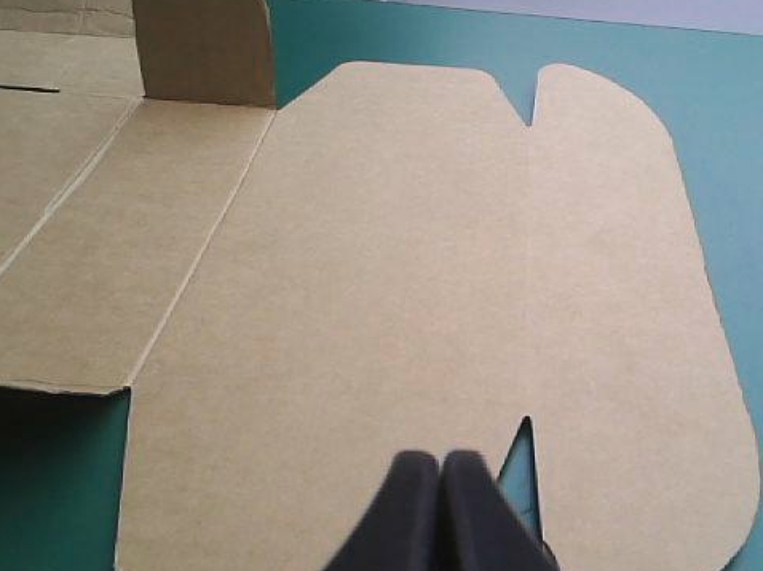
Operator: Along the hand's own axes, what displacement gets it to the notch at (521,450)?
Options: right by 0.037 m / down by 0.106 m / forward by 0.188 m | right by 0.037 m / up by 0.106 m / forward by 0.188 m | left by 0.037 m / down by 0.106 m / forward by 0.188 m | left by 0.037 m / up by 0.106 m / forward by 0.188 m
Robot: right by 0.037 m / down by 0.106 m / forward by 0.188 m
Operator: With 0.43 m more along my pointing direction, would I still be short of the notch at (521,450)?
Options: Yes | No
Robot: No
